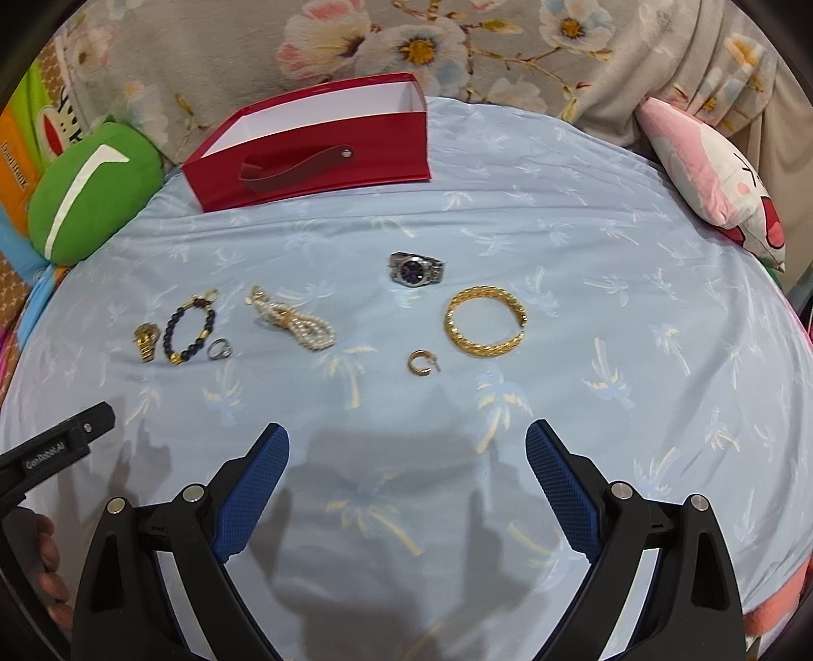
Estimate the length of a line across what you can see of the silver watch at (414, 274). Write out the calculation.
Actual size ≈ 2.6 cm
Edge pixels: (412, 287), (418, 254)
Size in pixels = √((418 - 412)² + (287 - 254)²) = 34 px
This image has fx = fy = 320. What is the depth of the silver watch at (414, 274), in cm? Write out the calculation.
Distance from the camera = focal length · actual size / size in pixels = 320 · 2.6 / 34 = 24.5 cm
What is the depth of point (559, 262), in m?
0.257
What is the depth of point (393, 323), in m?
0.219
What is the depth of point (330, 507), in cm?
14.6
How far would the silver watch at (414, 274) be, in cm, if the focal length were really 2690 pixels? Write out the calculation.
Distance from the camera = focal length · actual size / size in pixels = 2690 · 2.6 / 34 = 205.7 cm
